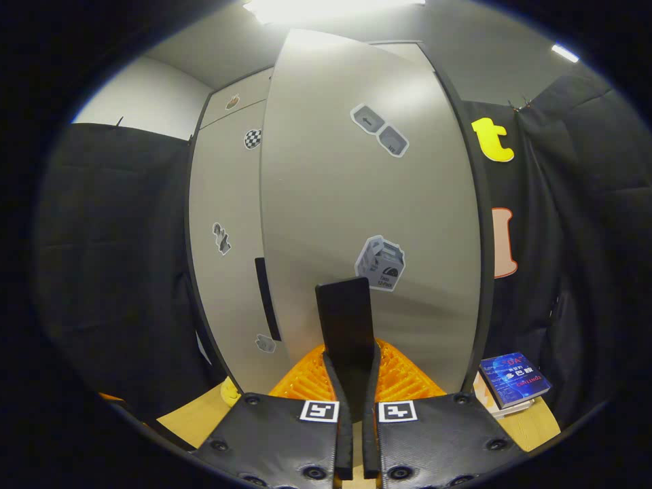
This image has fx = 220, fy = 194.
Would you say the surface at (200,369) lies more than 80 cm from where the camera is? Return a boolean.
True

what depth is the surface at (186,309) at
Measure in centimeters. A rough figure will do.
100 cm.

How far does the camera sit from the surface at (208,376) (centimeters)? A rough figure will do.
100 cm.

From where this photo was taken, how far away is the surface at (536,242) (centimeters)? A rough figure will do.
59 cm.

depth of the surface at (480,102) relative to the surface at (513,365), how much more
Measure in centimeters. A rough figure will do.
25 cm.

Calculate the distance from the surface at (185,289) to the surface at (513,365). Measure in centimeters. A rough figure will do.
151 cm.

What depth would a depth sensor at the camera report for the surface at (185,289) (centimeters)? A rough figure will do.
100 cm.

